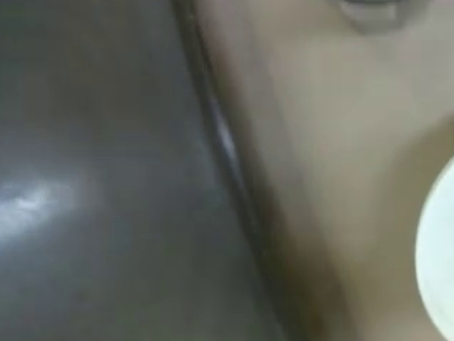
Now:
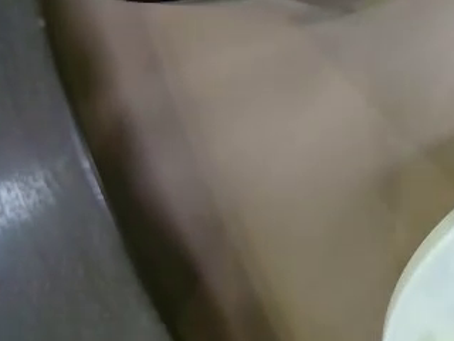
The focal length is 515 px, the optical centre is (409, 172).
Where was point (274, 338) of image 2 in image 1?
[332, 262]
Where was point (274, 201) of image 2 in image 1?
[341, 155]
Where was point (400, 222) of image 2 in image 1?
[428, 172]
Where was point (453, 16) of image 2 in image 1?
out of view
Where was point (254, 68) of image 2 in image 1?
[332, 63]
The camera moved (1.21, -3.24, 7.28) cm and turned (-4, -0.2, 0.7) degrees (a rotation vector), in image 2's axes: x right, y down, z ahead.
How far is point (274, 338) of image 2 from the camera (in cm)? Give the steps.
In image 1: (332, 262)
Lens distortion: too large to triangulate
Depth ≈ 17.3 cm
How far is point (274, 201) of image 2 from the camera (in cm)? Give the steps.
In image 1: (341, 155)
Lens distortion: small
With the camera's turn undone = (341, 155) rotated by (4, 0.2, -0.7) degrees = (342, 120)
Disparity in y = 120 - 201 = -81 px
Pixels from centre = 120 - 172 = -52 px
Depth = (focal length × move down - pixels from centre × move ahead) / disparity = (515 × (-3.24) - (-52) × 7.28) / (-81) = (-1668.6 - (-378.56)) / (-81) = -1290.04 / (-81) = 15.9 cm
